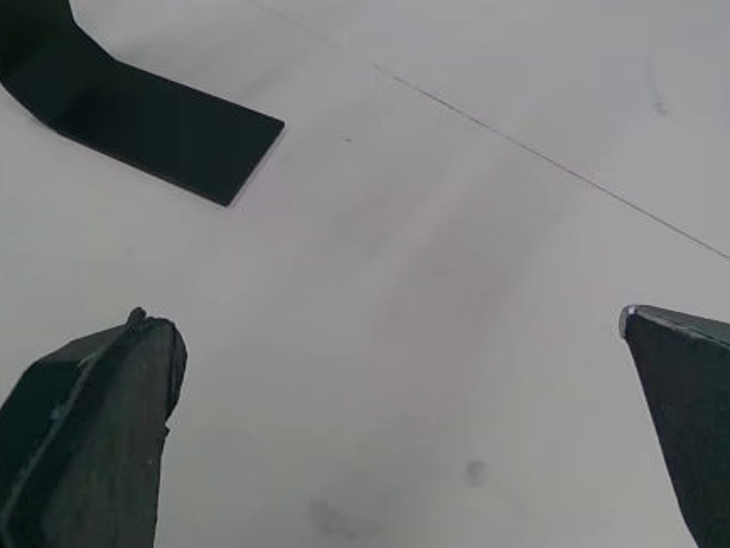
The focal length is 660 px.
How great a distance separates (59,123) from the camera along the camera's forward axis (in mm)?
295

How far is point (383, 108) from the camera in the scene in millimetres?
326

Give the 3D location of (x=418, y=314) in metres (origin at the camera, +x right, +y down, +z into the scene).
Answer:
(0.021, 0.016, 0.263)

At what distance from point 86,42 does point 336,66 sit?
0.408 feet

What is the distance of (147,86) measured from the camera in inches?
12.38

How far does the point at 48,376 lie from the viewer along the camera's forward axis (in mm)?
71

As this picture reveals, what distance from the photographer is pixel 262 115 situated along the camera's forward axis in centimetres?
31.2

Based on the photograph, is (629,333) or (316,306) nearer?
(629,333)

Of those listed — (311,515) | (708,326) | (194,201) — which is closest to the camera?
(708,326)

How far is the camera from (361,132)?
1.035 feet

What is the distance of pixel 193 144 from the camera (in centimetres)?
29.7

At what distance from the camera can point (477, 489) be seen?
0.718 feet

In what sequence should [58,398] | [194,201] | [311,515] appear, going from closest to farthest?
1. [58,398]
2. [311,515]
3. [194,201]

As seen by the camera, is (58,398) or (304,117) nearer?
(58,398)

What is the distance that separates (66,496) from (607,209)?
0.931ft

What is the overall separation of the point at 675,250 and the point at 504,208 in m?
0.075

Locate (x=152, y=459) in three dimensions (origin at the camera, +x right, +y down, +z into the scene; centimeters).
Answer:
(-2.8, 2.5, 8.8)

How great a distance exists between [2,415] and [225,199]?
0.733 ft

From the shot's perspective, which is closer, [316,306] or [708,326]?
[708,326]

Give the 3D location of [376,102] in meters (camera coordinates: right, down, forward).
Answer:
(0.006, -0.084, 0.328)

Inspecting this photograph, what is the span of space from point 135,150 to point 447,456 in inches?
7.32

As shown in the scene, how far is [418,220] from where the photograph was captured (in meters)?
0.290

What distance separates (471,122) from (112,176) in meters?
0.170
